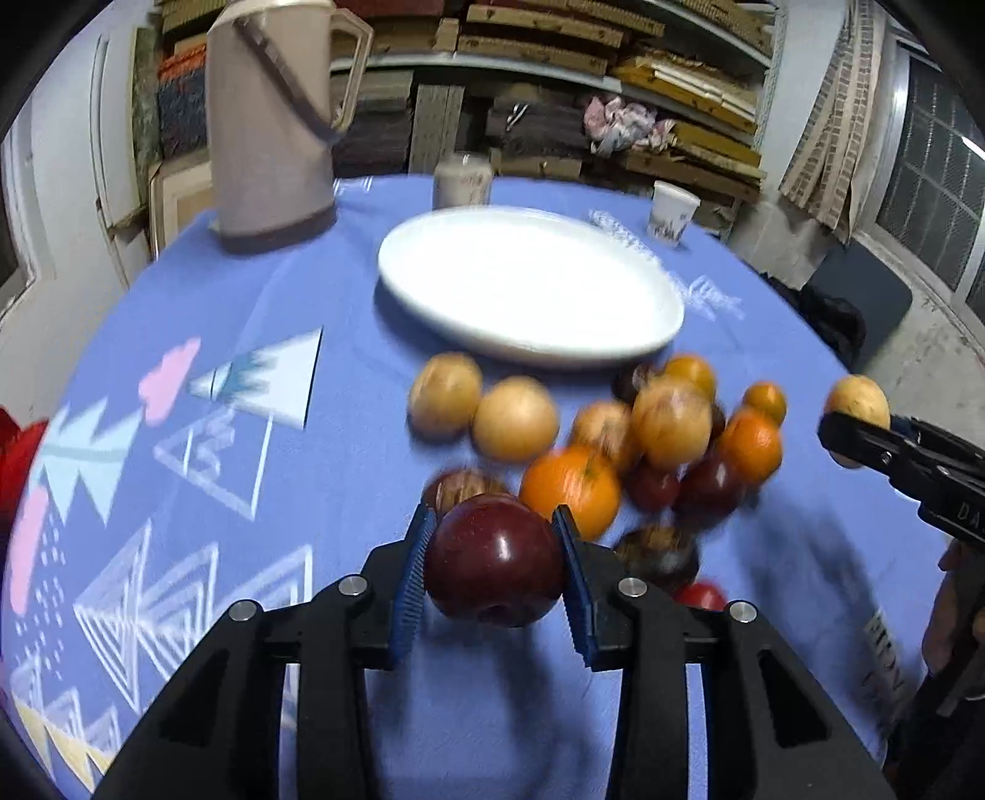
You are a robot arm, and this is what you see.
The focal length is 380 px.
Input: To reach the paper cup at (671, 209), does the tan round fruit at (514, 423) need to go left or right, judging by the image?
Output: right
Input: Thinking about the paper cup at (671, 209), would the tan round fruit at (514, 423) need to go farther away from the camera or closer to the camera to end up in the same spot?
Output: farther
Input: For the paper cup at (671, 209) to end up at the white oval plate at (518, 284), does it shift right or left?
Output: left
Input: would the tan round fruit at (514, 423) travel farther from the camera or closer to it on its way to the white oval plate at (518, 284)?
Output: farther
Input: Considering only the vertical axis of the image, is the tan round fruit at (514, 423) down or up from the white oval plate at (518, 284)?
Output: down
